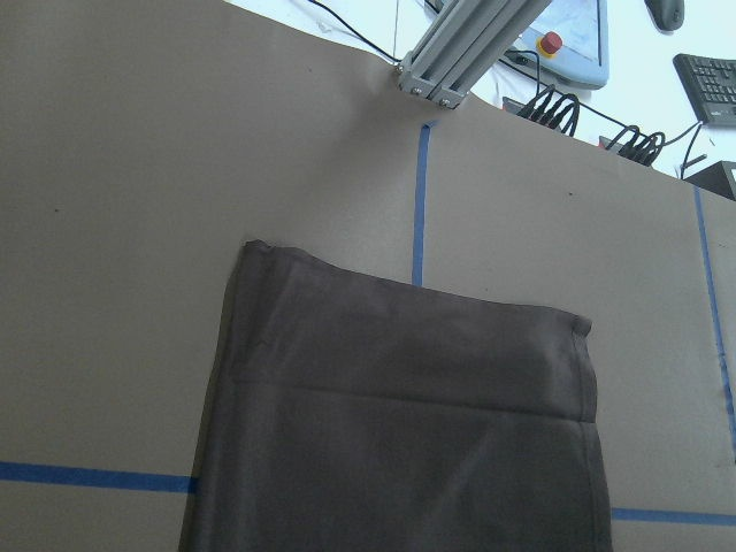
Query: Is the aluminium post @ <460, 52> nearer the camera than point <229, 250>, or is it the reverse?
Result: point <229, 250>
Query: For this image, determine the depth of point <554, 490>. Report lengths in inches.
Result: 18.0 in
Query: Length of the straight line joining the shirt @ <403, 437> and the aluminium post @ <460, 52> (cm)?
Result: 33.6 cm
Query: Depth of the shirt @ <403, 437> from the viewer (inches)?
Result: 16.5 in
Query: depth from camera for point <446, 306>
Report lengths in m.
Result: 0.475 m
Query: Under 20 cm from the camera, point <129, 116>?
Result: no
